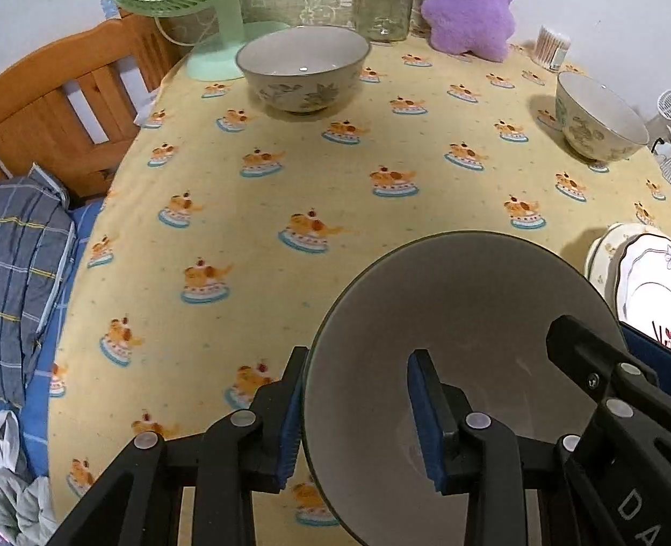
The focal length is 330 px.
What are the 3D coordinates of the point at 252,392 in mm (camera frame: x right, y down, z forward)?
(-52, 73, 189)

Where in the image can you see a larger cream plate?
[668, 293]

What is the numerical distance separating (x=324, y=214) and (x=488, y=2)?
387mm

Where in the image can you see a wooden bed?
(50,110)

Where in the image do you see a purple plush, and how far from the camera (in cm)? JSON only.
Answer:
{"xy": [470, 2], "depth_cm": 30.6}

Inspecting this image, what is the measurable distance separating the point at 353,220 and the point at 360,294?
0.141 meters

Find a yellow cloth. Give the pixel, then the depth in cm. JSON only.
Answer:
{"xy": [249, 196], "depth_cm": 25.8}

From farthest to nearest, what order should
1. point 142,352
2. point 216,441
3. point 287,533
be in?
1. point 142,352
2. point 287,533
3. point 216,441

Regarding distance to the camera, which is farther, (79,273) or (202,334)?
(79,273)

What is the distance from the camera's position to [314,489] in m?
0.162

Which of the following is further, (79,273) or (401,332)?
(79,273)

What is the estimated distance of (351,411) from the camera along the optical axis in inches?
4.02

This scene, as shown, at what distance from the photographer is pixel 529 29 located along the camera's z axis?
39.4cm

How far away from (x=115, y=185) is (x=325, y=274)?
0.794ft

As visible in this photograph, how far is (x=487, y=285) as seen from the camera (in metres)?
0.121

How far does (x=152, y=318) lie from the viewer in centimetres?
21.1

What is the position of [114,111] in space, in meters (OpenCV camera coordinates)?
(-0.470, -0.332, 0.517)

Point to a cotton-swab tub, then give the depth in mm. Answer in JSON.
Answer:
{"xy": [553, 45], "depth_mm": 345}

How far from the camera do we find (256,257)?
9.12 inches

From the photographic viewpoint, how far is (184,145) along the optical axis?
29.3 cm

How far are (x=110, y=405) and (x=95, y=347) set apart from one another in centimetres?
4.7

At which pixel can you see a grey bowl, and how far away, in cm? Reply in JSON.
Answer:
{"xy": [464, 320], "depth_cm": 12.4}

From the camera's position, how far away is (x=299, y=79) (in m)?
0.232
